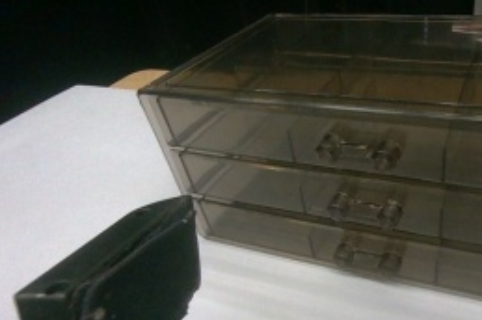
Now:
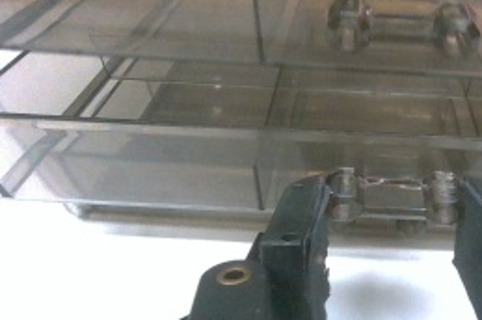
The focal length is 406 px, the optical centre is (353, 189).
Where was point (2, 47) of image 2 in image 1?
[179, 145]
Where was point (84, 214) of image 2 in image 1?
[207, 236]
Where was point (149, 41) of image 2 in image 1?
[241, 148]
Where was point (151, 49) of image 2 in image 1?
[242, 151]
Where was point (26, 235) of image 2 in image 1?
hidden
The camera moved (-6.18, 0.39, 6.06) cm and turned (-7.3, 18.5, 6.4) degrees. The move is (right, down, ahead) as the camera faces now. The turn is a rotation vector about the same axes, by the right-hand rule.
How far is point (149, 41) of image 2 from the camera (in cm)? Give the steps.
In image 1: (241, 148)
Lens distortion: small
With the camera's turn undone = (241, 148) rotated by (7.3, -18.5, -6.4) degrees = (67, 107)
Shift in x = 67 - 149 = -82 px
Pixels from centre = 67 - 353 = -286 px
Depth = (focal length * move right - pixels from centre * move ahead) / shift = (406 * (-6.18) - (-286) * 6.06) / (-82) = (-2509.08 - (-1733.16)) / (-82) = -775.92 / (-82) = 9.5 cm
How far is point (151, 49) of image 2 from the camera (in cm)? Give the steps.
In image 1: (242, 151)
Lens distortion: small
With the camera's turn undone = (242, 151) rotated by (7.3, -18.5, -6.4) degrees = (69, 110)
Shift in x = 69 - 151 = -82 px
Pixels from centre = 69 - 353 = -284 px
Depth = (focal length * move right - pixels from centre * move ahead) / shift = (406 * (-6.18) - (-284) * 6.06) / (-82) = (-2509.08 - (-1721.04)) / (-82) = -788.04 / (-82) = 9.6 cm
